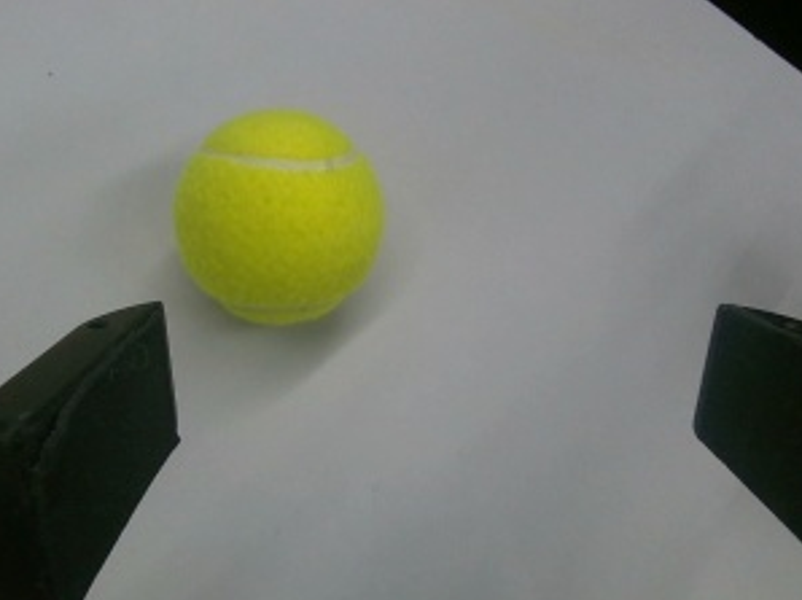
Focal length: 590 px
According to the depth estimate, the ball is 15.8 centimetres from the camera.
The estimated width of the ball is 6.1 centimetres.
